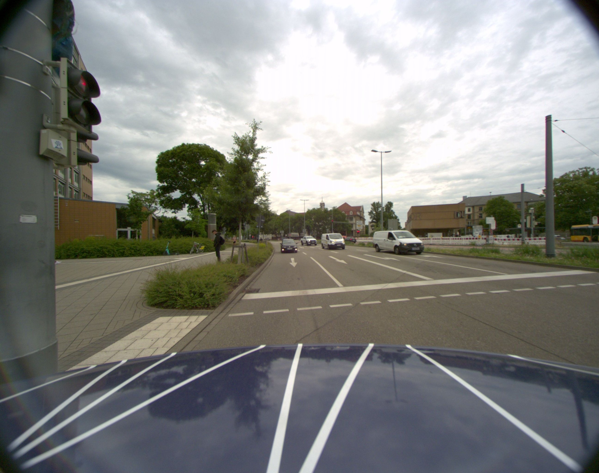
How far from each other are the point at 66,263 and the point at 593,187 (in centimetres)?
10185

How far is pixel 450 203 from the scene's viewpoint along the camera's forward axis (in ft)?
134

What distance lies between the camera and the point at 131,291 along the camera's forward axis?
627 cm

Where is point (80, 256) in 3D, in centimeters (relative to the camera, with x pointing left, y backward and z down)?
(1544, -1473, 123)

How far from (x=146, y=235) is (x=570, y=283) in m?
30.5

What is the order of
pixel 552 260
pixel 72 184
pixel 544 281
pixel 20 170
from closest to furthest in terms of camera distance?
pixel 20 170
pixel 544 281
pixel 552 260
pixel 72 184

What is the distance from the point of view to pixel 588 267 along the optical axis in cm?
769

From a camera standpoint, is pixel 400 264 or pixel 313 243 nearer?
pixel 400 264

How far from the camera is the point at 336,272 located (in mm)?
9409

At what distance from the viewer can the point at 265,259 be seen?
13878mm

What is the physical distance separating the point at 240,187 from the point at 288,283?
4.74m

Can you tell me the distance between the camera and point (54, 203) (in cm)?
1877

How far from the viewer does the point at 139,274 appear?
8954 millimetres

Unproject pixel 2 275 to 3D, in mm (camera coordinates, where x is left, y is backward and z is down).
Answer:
(2340, -1651, 288)

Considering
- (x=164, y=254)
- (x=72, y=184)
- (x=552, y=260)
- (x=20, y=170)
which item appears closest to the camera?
(x=20, y=170)

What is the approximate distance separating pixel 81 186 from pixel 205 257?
44.8 metres

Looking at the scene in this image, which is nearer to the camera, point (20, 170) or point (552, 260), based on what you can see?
point (20, 170)

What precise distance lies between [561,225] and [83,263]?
115236mm

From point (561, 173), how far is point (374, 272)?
94.3m

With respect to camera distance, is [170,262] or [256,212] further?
[170,262]

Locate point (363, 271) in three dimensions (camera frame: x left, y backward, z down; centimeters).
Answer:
(-276, -930, 144)

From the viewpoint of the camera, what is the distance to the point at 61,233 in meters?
19.2

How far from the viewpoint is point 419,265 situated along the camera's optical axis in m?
10.6
